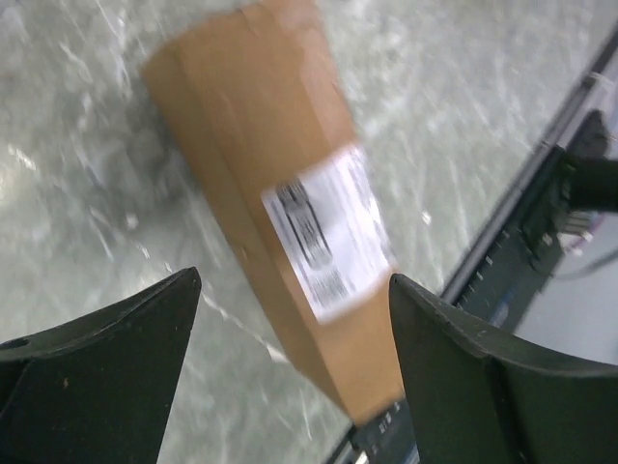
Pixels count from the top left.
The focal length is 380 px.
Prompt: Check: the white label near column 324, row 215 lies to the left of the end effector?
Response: Nope.

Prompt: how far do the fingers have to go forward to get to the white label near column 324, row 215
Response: The white label near column 324, row 215: 4.6 centimetres.

